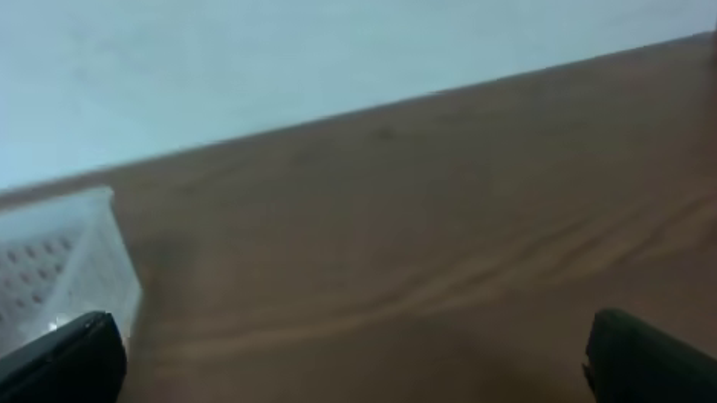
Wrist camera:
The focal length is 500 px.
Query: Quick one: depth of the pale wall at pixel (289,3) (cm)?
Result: Maybe 54 centimeters.
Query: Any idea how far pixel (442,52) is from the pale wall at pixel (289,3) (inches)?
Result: Best guess: 8 inches.
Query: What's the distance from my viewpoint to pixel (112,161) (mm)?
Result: It's roughly 608 millimeters from the lens.
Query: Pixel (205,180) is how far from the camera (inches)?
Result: 21 inches, roughly.
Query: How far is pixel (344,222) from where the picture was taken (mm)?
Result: Close to 430 millimeters.
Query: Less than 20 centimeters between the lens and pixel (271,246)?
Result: No
